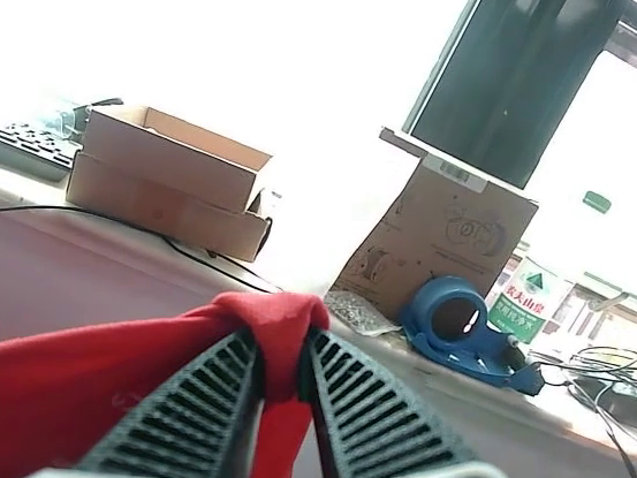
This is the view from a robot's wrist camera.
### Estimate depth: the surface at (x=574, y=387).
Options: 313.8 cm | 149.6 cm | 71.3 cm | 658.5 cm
71.3 cm

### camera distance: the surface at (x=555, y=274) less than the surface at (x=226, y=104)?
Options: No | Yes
Yes

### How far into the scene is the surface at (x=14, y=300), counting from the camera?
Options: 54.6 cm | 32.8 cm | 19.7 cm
54.6 cm

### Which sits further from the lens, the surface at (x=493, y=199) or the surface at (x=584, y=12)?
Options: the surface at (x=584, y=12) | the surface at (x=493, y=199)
the surface at (x=584, y=12)

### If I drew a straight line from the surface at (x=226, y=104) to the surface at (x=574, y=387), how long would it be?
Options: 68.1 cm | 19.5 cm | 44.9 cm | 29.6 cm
68.1 cm

